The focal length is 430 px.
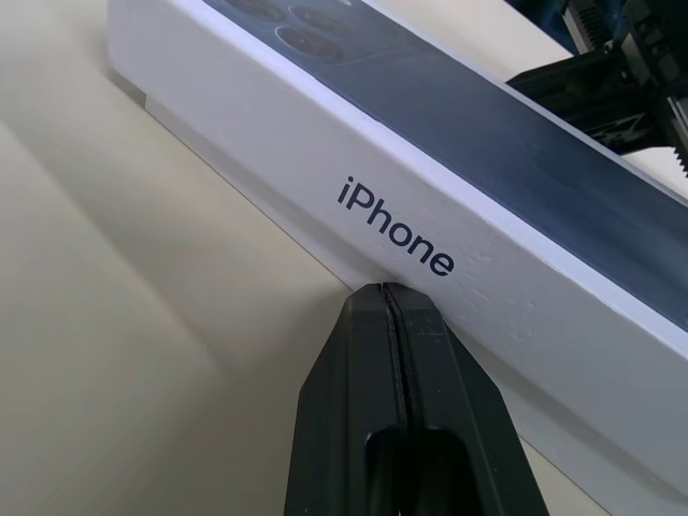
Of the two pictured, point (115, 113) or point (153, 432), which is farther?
point (115, 113)

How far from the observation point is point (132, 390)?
0.248ft

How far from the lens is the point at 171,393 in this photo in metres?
0.077

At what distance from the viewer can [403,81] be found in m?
0.108

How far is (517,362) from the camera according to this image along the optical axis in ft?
0.276

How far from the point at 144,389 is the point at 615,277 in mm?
87

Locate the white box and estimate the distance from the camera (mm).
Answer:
(146, 100), 114 mm

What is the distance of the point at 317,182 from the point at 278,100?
19mm

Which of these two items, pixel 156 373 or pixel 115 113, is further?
pixel 115 113

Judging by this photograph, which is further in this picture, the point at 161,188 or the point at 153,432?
the point at 161,188

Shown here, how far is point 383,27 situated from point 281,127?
2.95 inches

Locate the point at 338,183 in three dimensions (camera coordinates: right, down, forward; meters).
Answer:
(-0.001, -0.016, 0.088)

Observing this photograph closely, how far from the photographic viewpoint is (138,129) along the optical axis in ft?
0.374

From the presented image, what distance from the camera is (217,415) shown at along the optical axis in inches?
3.07

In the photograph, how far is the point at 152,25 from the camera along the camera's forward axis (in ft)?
0.327

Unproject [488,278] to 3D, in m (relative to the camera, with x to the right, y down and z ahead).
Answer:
(0.027, 0.003, 0.079)

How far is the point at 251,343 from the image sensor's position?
89 millimetres

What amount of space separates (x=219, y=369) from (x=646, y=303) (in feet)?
0.258
